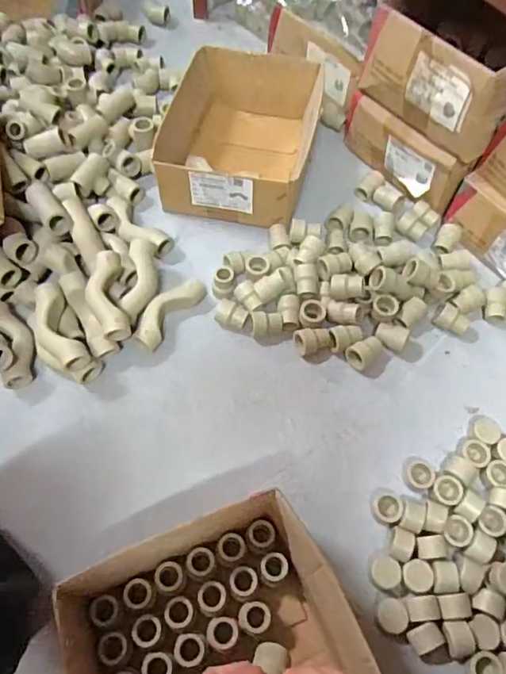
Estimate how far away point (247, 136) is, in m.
0.788
